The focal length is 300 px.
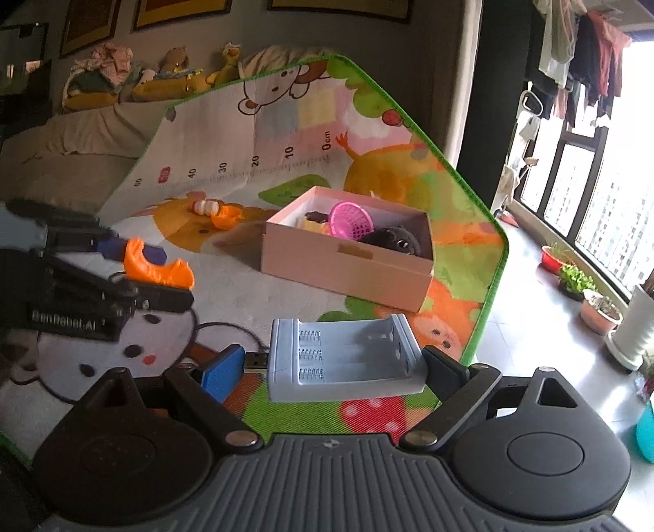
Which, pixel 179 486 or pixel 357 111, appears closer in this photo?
pixel 179 486

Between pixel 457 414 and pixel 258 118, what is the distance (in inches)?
32.15

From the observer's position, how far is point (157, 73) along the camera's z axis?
1146mm

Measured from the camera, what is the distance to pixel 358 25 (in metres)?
1.07

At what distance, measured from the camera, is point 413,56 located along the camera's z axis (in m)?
1.11

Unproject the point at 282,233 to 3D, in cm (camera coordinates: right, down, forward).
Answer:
(-5.6, -4.9, 33.8)

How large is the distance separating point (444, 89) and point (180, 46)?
4.629ft

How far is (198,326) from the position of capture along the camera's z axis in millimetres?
272

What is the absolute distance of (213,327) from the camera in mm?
276

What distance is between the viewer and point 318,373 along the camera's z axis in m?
0.13

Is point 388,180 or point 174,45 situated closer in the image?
point 388,180

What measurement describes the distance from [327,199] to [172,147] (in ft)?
2.00

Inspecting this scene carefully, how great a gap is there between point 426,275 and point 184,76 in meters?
1.48

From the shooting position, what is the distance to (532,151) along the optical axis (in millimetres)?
2898

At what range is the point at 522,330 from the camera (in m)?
1.29

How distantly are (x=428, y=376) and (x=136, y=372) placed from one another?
0.743 ft

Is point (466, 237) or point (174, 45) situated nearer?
point (466, 237)

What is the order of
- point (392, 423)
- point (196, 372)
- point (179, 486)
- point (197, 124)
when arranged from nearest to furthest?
point (179, 486), point (196, 372), point (392, 423), point (197, 124)

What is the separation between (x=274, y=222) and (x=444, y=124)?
72.6 cm

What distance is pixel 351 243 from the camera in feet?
1.07

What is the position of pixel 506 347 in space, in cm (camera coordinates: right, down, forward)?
(77.9, 31.3, 117.5)

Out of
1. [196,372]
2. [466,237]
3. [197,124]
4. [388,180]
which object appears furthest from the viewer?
[197,124]

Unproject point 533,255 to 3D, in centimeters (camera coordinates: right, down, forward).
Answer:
(173.0, -18.6, 220.6)
